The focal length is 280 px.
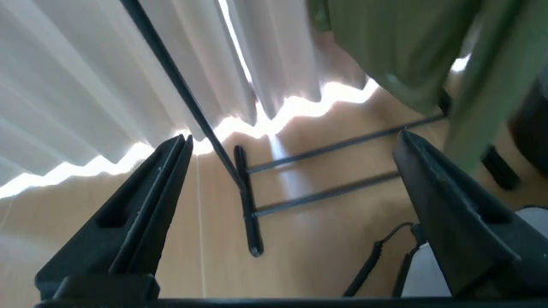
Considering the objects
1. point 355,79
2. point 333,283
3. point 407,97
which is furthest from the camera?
point 355,79

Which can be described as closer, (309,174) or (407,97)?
(407,97)

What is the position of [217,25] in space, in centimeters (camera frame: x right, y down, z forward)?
(-13.3, -31.6, 68.6)

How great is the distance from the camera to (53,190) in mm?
1135

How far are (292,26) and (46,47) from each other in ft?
2.00

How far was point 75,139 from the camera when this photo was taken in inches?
36.38

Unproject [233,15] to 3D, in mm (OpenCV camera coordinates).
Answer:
(-93, -335, 677)

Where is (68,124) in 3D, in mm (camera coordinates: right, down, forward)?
(-641, -90, 873)

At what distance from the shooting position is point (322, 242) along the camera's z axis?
2.621ft

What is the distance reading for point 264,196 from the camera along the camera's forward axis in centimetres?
91.1

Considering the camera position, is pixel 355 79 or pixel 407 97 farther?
pixel 355 79

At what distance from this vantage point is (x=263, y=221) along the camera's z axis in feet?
2.83

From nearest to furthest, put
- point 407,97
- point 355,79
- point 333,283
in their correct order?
point 407,97 → point 333,283 → point 355,79

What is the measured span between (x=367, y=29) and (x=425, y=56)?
0.416ft

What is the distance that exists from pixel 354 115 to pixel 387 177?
0.27 m

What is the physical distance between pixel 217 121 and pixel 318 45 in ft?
1.41

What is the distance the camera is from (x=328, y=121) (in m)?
1.02

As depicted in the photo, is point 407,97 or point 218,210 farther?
point 218,210

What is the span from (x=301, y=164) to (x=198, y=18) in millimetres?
538

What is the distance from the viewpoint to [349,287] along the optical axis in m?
0.72

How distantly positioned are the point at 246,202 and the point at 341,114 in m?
0.47

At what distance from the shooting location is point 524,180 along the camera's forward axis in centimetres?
78.1

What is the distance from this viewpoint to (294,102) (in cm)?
100.0
